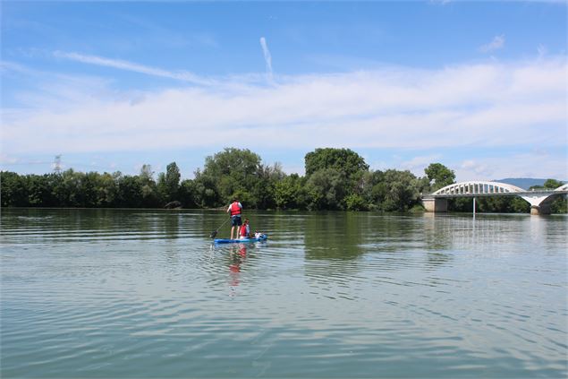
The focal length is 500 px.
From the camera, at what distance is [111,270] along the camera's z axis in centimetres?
1766

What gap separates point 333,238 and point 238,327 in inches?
921

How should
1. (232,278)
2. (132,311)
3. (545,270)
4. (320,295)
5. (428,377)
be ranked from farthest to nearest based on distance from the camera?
1. (545,270)
2. (232,278)
3. (320,295)
4. (132,311)
5. (428,377)

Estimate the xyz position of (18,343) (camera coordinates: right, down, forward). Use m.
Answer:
(-4.88, 2.83, 9.16)

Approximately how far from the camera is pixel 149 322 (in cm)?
1074

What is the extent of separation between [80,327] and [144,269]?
784 centimetres

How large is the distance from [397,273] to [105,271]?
33.8 ft

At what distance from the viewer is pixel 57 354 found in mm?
8641

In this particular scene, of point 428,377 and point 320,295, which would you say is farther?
point 320,295

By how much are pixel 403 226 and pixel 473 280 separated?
127 ft

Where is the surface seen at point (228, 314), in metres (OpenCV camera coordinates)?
(-1.27, 2.85, 11.45)

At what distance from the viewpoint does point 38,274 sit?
53.5 feet

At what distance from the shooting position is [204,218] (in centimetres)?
6712

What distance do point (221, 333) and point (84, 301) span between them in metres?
4.61

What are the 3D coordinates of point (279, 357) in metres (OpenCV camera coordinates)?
(-0.08, 2.91, 8.63)

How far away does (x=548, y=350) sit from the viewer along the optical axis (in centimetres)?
942

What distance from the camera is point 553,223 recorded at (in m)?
68.2

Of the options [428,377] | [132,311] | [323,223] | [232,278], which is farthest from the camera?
[323,223]

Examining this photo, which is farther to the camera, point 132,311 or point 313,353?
point 132,311

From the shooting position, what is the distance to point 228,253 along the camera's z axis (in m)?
23.8

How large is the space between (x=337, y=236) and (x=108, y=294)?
918 inches

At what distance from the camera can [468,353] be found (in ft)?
29.9

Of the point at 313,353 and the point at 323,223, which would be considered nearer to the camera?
the point at 313,353
